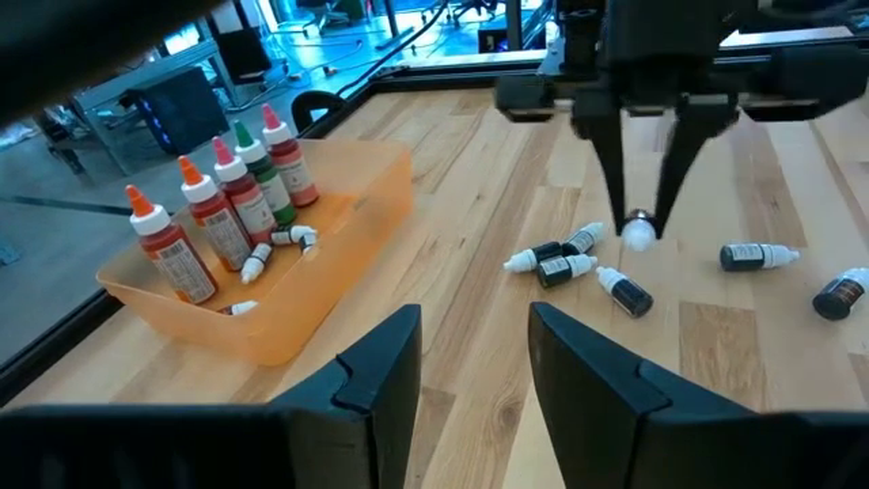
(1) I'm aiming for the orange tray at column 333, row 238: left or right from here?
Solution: The answer is left.
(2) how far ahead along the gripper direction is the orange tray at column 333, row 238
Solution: Roughly 9.6 in.
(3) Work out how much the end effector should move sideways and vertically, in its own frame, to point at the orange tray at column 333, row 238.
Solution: The gripper should go 3.8 in left and 2.3 in down.
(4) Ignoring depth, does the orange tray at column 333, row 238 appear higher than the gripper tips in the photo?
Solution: Yes.
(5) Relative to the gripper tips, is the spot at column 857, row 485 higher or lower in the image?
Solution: In the image, the spot at column 857, row 485 appears lower than the gripper tips.
